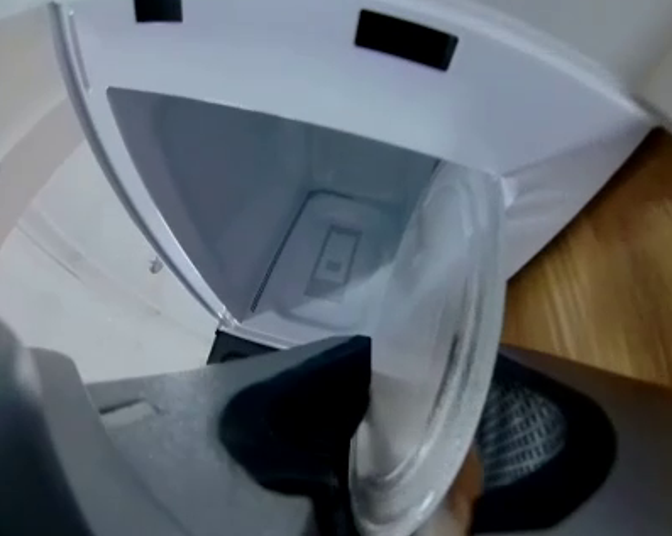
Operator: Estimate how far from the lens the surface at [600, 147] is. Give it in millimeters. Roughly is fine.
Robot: approx. 45mm
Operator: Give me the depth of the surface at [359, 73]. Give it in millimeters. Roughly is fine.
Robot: approx. 55mm
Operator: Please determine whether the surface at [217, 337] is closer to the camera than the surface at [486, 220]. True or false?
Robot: false
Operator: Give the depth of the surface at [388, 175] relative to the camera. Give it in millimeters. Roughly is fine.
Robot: approx. 392mm
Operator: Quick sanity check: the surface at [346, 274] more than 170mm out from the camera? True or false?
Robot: true
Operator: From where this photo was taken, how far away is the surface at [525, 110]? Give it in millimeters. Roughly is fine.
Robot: approx. 47mm
